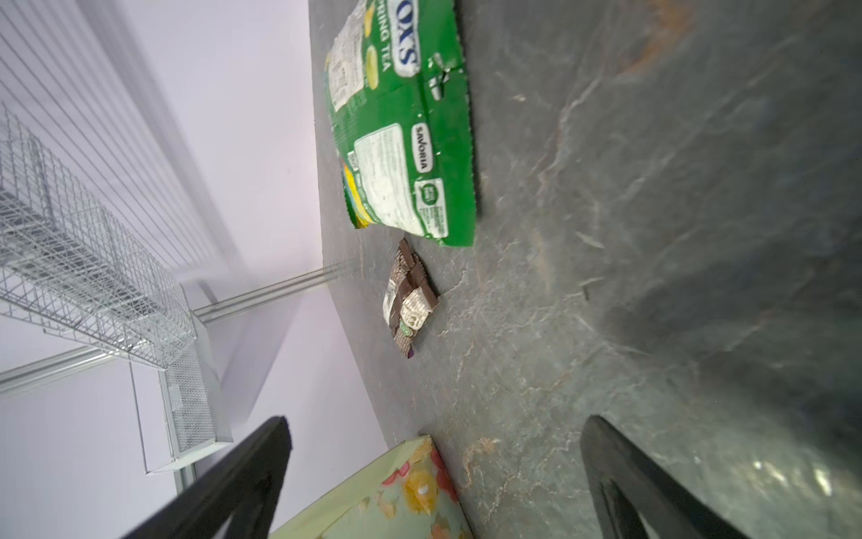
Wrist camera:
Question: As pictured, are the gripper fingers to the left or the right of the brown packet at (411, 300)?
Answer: right

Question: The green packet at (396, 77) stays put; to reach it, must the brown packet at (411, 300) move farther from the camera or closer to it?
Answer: closer

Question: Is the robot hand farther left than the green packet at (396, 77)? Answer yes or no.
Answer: No

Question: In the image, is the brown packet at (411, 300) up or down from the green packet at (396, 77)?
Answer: down

